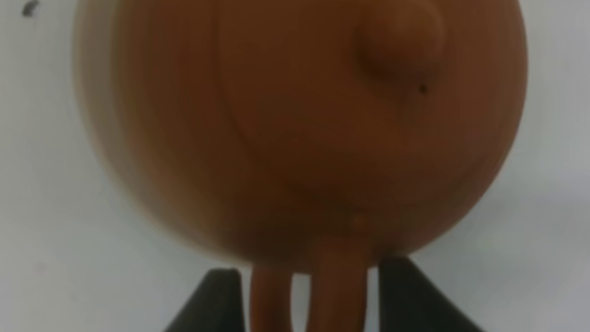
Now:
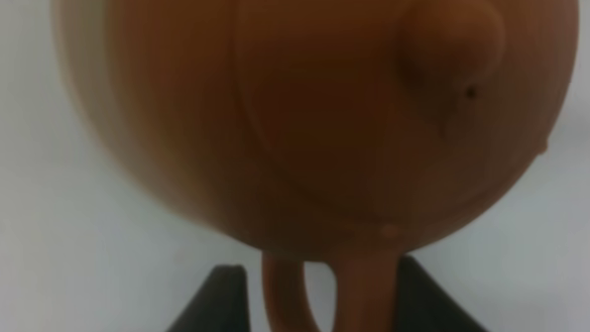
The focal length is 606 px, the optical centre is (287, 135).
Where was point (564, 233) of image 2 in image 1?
[582, 210]
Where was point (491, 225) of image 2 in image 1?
[506, 208]
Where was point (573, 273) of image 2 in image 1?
out of view
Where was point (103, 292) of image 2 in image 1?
[136, 302]
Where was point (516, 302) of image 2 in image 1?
[548, 285]
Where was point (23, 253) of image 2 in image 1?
[59, 270]
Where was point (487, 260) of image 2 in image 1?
[509, 244]
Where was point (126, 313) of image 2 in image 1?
[160, 322]
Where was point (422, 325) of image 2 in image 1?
on the gripper
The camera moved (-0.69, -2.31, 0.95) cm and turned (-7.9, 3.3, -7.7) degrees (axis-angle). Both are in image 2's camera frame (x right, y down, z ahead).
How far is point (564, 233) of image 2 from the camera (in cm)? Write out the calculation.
In image 1: (582, 210)
Lens distortion: small
Without the rotation = (582, 210) rotated by (7.9, -3.3, 7.7) degrees = (530, 161)
Shift in y = 161 - 233 = -72 px
Pixels from centre = 161 - 135 = 26 px
Depth = (focal length * move down - pixels from centre * move ahead) / shift = (606 * (-2.31) - 26 * 0.95) / (-72) = (-1399.86 - 24.7) / (-72) = -1424.56 / (-72) = 19.8 cm
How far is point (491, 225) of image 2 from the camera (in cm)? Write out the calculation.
In image 1: (506, 208)
Lens distortion: small
Without the rotation = (506, 208) rotated by (7.9, -3.3, 7.7) degrees = (460, 149)
Shift in y = 149 - 225 = -76 px
Pixels from centre = 149 - 135 = 14 px
Depth = (focal length * move down - pixels from centre * move ahead) / shift = (606 * (-2.31) - 14 * 0.95) / (-76) = (-1399.86 - 13.3) / (-76) = -1413.16 / (-76) = 18.6 cm
